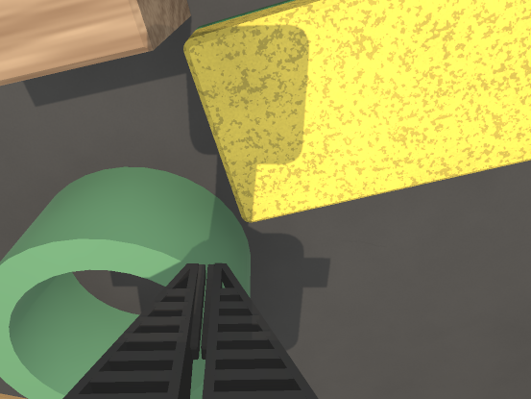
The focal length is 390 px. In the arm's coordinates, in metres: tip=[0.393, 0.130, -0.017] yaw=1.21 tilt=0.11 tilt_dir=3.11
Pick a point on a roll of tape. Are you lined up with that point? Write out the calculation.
Roll of tape: pixel (97, 236)
Going straight down, the gripper lands at: (220, 183)
Gap right in the image ≈ -0.036 m
Gap up in the image ≈ 0.007 m (measured in the arm's xy plane; from this camera angle, the point appears below the landing spot)
Image right, in the arm's axes = (cos(yaw), sin(yaw)) = (cos(1.21), sin(1.21)) = (0.353, 0.936)
Image up, in the arm's axes = (-sin(yaw), cos(yaw)) = (-0.936, 0.353)
Move = gap right × image right + gap up × image up = -0.036 × (0.353, 0.936) + 0.007 × (-0.936, 0.353) = (-0.019, -0.031) m
Target = tip + move = (0.393, 0.130) + (-0.019, -0.031) = (0.374, 0.099) m
Distance to move = √((-0.019)² + (-0.031)²) = 0.036 m
Lined up (within 0.02 m)? 0.036 ≥ 0.02, so no
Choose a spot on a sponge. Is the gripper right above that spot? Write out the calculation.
Sponge: pixel (383, 79)
Going straight down, the gripper lands at: (220, 183)
Gap right in the image ≈ 0.053 m
Gap up in the image ≈ 0.054 m
Image right, in the arm's axes = (cos(yaw), sin(yaw)) = (cos(1.21), sin(1.21)) = (0.353, 0.936)
Image up, in the arm's axes = (-sin(yaw), cos(yaw)) = (-0.936, 0.353)
Move = gap right × image right + gap up × image up = 0.053 × (0.353, 0.936) + 0.054 × (-0.936, 0.353) = (-0.032, 0.069) m
Target = tip + move = (0.393, 0.130) + (-0.032, 0.069) = (0.361, 0.199) m
Distance to move = √((-0.032)² + 0.069²) = 0.076 m
Lined up (within 0.02 m)? 0.076 ≥ 0.02, so no
